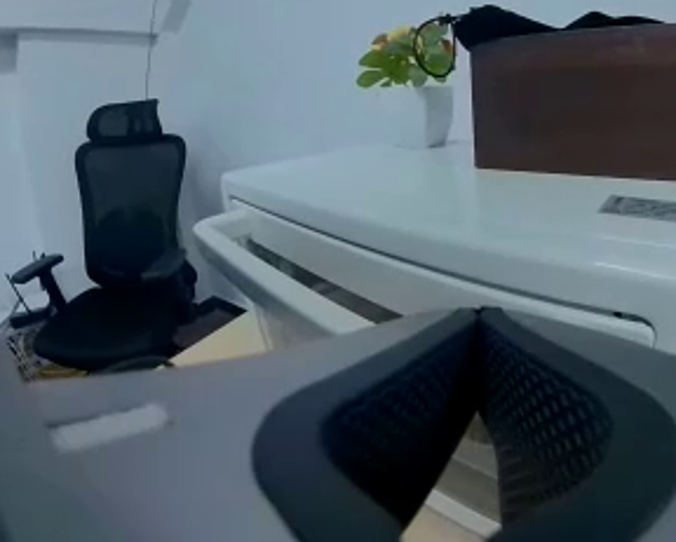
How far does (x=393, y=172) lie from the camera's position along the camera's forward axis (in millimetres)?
273

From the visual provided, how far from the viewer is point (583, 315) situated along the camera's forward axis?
110 mm

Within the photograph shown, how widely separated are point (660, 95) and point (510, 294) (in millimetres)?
147

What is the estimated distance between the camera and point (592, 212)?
134mm

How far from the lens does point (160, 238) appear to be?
1527 mm

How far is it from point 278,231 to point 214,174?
5.568 ft

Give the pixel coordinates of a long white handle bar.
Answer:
(266, 278)

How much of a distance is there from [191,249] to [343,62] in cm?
156.9

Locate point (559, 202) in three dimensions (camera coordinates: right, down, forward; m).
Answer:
(0.108, -0.029, 0.152)

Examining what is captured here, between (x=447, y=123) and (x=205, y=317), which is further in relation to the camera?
(x=205, y=317)

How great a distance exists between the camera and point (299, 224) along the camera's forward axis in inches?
9.78

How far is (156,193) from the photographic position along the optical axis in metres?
1.495

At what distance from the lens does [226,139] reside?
1650 millimetres

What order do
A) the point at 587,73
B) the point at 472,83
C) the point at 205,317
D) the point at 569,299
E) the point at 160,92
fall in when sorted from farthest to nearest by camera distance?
the point at 205,317 > the point at 160,92 > the point at 472,83 > the point at 587,73 > the point at 569,299

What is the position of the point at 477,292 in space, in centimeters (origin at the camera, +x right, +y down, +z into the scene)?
(5.5, 1.1, 14.2)

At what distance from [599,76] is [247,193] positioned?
0.276 m

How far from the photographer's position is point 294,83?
4.128 feet

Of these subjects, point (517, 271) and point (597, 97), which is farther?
point (597, 97)
